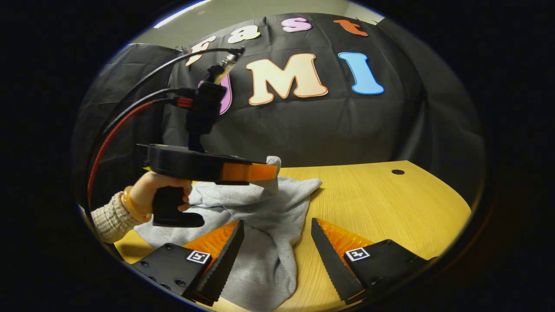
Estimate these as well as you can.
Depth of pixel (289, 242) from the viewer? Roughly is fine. 18 centimetres
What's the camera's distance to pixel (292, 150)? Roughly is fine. 66 centimetres
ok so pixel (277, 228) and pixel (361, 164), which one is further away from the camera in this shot pixel (361, 164)
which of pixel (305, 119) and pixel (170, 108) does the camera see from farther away pixel (170, 108)
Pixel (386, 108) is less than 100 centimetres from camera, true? yes
